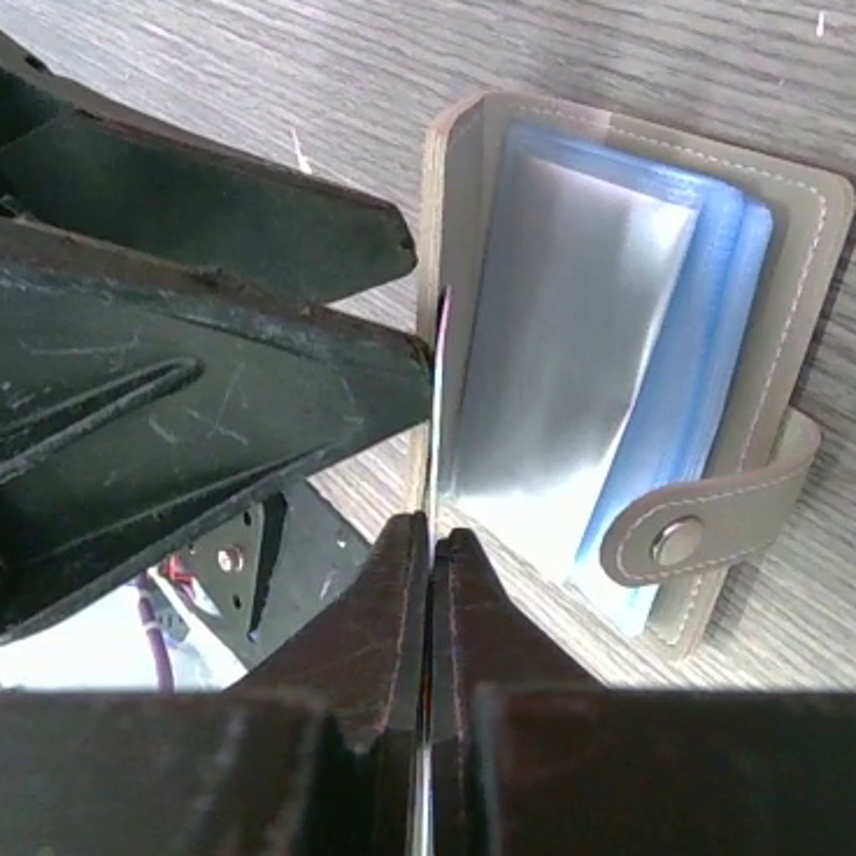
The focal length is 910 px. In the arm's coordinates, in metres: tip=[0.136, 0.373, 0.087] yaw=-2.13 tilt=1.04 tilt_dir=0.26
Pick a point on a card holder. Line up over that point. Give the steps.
Card holder: pixel (668, 540)
Going straight down, the gripper lands at: (662, 480)
Offset right in the image ≈ 0.023 m
Offset up in the image ≈ -0.001 m
Image right, in the arm's axes = (cos(yaw), sin(yaw)) = (cos(-2.13), sin(-2.13)) = (-0.531, -0.848)
Image up, in the arm's axes = (-sin(yaw), cos(yaw)) = (0.848, -0.531)
Move = offset right × image right + offset up × image up = 0.023 × (-0.531, -0.848) + (-0.001) × (0.848, -0.531) = (-0.013, -0.019) m
Goal = tip + move = (0.136, 0.373) + (-0.013, -0.019) = (0.123, 0.354) m
Distance to move = √((-0.013)² + (-0.019)²) = 0.023 m
Lined up before the move (within 0.02 m)? 0.023 ≥ 0.02, so no
